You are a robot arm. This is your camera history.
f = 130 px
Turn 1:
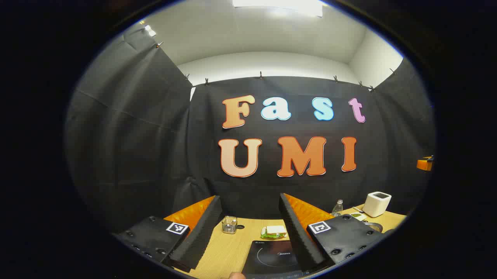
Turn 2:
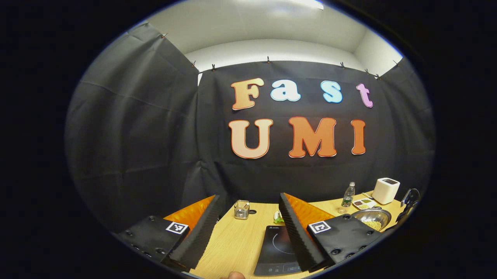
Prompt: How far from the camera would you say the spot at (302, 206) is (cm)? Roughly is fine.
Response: 10 centimetres.

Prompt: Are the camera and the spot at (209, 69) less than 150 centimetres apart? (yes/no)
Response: Yes.

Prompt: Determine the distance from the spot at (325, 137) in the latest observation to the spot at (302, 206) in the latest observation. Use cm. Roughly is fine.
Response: 80 centimetres.

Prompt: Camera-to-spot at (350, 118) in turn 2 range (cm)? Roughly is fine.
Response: 70 centimetres.

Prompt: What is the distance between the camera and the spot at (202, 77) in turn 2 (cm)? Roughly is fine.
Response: 95 centimetres.

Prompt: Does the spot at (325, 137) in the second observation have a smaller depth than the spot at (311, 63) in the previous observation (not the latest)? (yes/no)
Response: Yes.

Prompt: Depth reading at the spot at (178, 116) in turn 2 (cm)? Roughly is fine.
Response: 71 centimetres.

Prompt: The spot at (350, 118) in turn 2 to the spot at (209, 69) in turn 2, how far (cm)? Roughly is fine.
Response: 136 centimetres.

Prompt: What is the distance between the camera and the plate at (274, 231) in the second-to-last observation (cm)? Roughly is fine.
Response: 47 centimetres.

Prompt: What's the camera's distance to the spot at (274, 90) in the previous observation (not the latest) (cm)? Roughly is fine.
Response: 95 centimetres.

